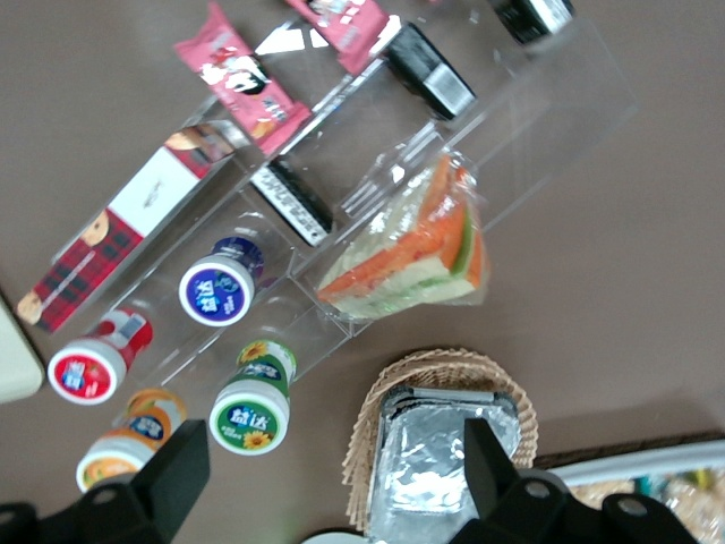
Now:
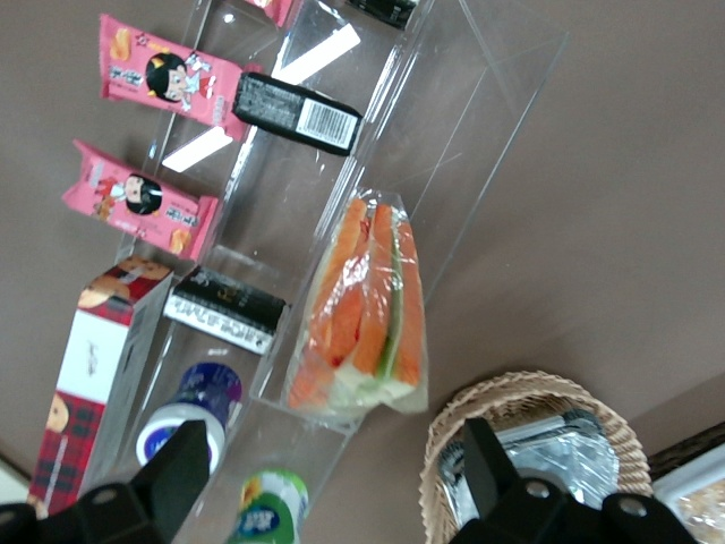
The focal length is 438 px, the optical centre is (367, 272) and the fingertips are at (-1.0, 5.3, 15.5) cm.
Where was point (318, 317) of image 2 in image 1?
[425, 219]
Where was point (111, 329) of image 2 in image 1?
[184, 175]
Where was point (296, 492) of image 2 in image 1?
[291, 365]
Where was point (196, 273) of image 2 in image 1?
[280, 159]
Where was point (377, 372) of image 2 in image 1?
[452, 270]
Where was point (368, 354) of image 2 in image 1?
[448, 257]
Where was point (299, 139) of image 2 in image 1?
[420, 91]
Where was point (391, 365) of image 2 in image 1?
[466, 268]
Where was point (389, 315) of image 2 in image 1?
[461, 241]
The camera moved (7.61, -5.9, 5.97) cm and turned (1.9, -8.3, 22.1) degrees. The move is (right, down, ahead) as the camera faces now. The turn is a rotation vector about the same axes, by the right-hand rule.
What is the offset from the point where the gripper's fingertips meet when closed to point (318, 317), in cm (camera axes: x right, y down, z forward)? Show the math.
Match in image 1: (425, 219)
Lens distortion: small
Without the rotation = (425, 219) rotated by (-1.9, 8.3, -22.1) degrees = (467, 202)
Parallax in x = 467 − 318 = 149 px
Pixels from centre = 467 − 367 = 100 px
Depth = (focal length × move right − pixels from centre × move ahead) / parallax = (438 × 7.61 − 100 × 5.97) / 149 = (3333.18 − 597) / 149 = 2736.18 / 149 = 18.4 cm
Right of the camera = (x − centre x) × depth / focal length = (318 − 367) × 18.4 / 438 = -2.1 cm
Down from the camera = (y − centre y) × depth / focal length = (317 − 272) × 18.4 / 438 = 1.9 cm
From the fingertips = (right, down, depth) − fingertips = (-2.1, 1.9, 18.4) − (-1.0, 5.3, 15.5) = (-1.1, -3.4, 2.9) cm
Between the fingers? no
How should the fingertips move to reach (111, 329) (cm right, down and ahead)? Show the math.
Match in image 1: (184, 175)
Lens distortion: small
Without the rotation = (184, 175) rotated by (-1.9, 8.3, -22.1) degrees = (235, 254)
Parallax in x = 235 − 111 = 124 px
Pixels from centre = 235 − 367 = -132 px
Depth = (focal length × move right − pixels from centre × move ahead) / parallax = (438 × 7.61 − (-132) × 5.97) / 124 = (3333.18 − (-788.04)) / 124 = 4121.22 / 124 = 33.2 cm
Right of the camera ≈ -19.6 cm
Down from the camera ≈ 4.3 cm
From the fingertips = (right, down, depth) − fingertips = (-19.6, 4.3, 33.2) − (-1.0, 5.3, 15.5) = (-18.6, -1.0, 17.7) cm
Between the fingers? no
